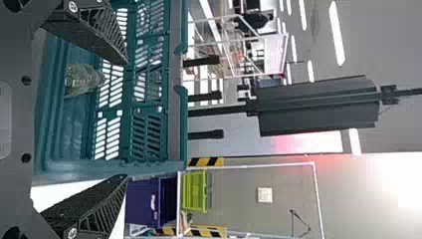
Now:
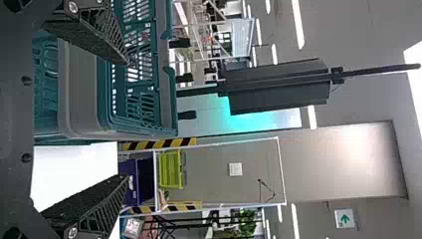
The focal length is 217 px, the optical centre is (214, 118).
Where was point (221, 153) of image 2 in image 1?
[250, 177]
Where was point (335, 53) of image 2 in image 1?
[383, 69]
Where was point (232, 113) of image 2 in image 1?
[262, 134]
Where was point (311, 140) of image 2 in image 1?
[354, 168]
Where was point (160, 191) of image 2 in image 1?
[183, 213]
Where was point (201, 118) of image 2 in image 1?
[229, 137]
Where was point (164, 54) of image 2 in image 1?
[177, 70]
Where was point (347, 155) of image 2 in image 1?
[403, 190]
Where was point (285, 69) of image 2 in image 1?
[324, 87]
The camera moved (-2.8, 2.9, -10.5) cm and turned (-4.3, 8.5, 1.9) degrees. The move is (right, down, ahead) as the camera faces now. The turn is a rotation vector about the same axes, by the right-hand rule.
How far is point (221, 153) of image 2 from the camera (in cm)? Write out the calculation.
Match in image 1: (250, 177)
Lens distortion: small
Corrected for the turn = (250, 177) rotated by (4.3, -8.5, -1.9) degrees = (219, 158)
Shift in y = 158 - 153 = 5 px, too small to triangulate
Estimated depth: about 217.8 cm
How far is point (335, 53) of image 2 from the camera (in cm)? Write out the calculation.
Match in image 1: (383, 69)
Lens distortion: small
Corrected for the turn = (383, 69) rotated by (4.3, -8.5, -1.9) degrees = (337, 52)
Shift in x = 337 - 335 = 2 px, too small to triangulate
Estimated depth: about 297.4 cm
